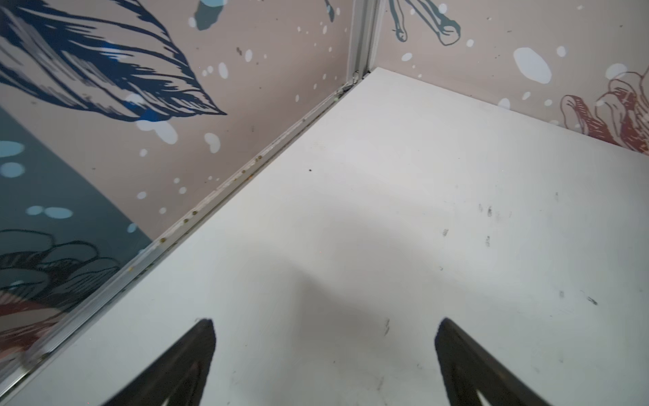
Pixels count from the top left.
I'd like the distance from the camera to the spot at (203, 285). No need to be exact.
19 centimeters
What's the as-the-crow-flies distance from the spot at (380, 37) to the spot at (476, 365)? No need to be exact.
50 centimeters
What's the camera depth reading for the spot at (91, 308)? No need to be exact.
22 centimeters
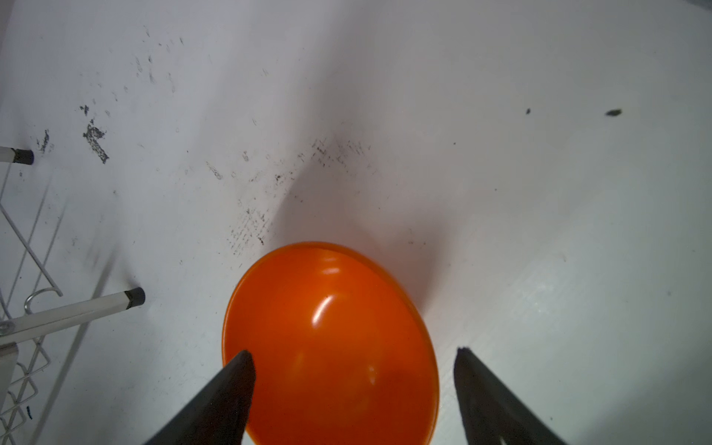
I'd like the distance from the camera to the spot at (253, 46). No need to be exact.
19 centimeters
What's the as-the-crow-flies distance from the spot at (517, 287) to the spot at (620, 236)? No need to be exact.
5 centimeters
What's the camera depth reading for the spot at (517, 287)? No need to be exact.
14 centimeters
